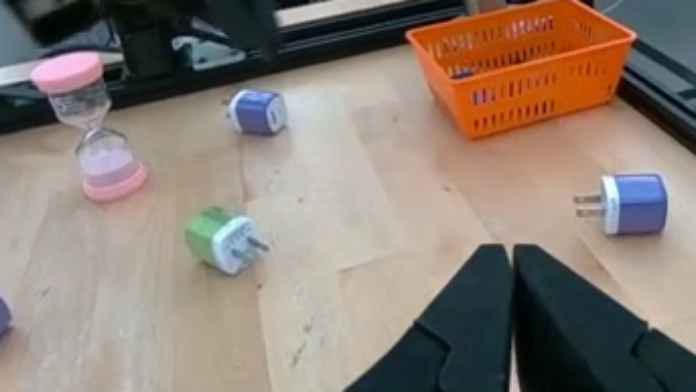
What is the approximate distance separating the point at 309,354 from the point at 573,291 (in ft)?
0.91

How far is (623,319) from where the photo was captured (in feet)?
0.24

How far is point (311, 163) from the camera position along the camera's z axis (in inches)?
19.79

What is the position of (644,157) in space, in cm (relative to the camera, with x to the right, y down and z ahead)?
(20.5, -2.6, 43.4)

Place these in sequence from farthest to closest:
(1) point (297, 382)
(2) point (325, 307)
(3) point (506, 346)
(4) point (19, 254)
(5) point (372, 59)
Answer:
1. (5) point (372, 59)
2. (4) point (19, 254)
3. (2) point (325, 307)
4. (1) point (297, 382)
5. (3) point (506, 346)

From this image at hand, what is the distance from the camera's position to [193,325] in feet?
1.25

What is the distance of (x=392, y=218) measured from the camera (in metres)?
0.43

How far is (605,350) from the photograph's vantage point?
0.07 m

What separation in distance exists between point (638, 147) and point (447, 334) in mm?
422

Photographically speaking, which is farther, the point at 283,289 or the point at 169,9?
the point at 283,289

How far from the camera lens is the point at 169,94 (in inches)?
25.22

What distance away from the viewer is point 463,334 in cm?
7.3

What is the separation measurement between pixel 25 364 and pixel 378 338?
0.622 ft

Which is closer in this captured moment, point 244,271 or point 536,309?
point 536,309

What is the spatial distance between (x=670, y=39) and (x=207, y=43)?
7.423ft

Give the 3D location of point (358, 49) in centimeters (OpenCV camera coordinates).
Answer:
(1.2, -14.6, 65.9)

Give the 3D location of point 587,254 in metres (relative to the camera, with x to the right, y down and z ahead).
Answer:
(0.137, 0.034, 0.366)

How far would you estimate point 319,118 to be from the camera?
0.56 m

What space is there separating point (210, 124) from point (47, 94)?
145mm

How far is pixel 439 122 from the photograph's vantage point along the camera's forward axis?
0.52 m

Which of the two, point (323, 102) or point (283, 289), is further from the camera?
point (323, 102)

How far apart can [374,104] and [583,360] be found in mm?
508

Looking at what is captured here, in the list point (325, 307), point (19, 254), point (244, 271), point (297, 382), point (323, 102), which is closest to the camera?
point (297, 382)
